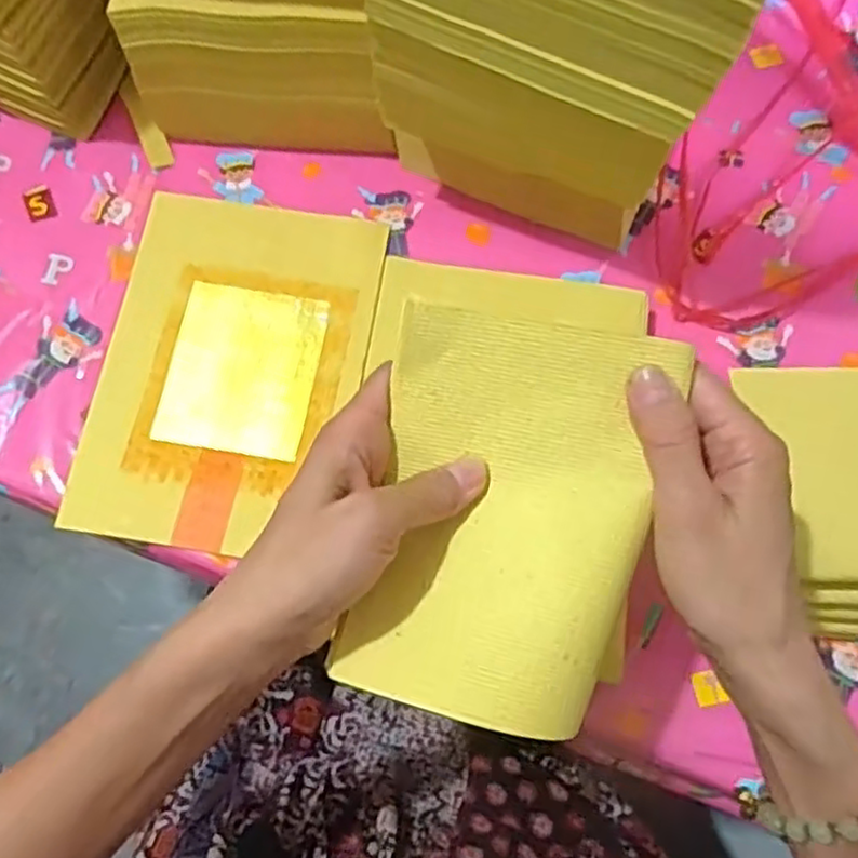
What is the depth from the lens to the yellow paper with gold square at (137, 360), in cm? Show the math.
Edges: (280, 210), (178, 548)
Actual span across the line of sight ≈ 21.8 cm
Span in the image = √((280 - 178)² + (548 - 210)²) = 353 px
Focal length ≈ 760 px
Depth = focal length × actual span / span in the image = 760 × 21.8 / 353 = 46.9 cm
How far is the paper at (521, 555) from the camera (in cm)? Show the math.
Edges: (551, 321), (462, 722)
Actual span across the line of sight ≈ 16.3 cm
Span in the image = √((551 - 462)² + (722 - 321)²) = 411 px
Depth = focal length × actual span / span in the image = 760 × 16.3 / 411 = 30.1 cm
